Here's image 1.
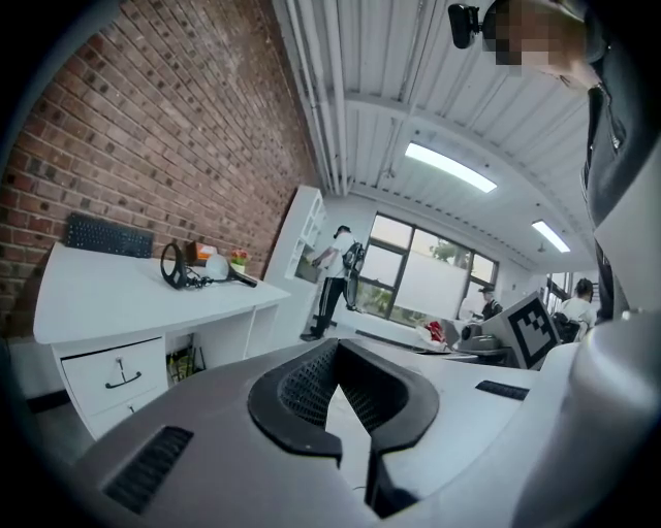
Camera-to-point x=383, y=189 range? 2.92 m
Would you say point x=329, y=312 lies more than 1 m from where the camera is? yes
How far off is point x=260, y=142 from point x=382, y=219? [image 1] 2.72 m
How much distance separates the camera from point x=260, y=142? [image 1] 1.02 m
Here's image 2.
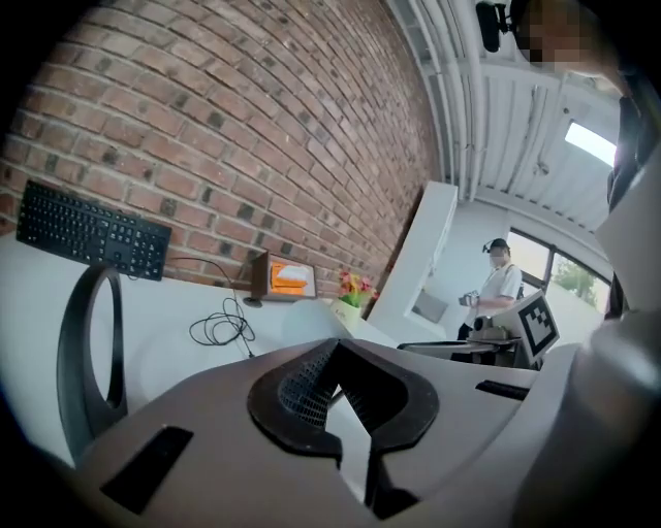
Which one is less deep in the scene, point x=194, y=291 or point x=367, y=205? point x=194, y=291
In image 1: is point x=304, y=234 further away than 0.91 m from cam yes
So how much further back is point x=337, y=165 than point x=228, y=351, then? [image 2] 0.33 m
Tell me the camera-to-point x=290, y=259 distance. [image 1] 1.78 m
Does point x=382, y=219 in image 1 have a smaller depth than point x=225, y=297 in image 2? no
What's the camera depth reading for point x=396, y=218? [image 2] 1.09 m
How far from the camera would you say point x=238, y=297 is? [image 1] 0.65 m
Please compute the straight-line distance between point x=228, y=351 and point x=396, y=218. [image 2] 1.19 m
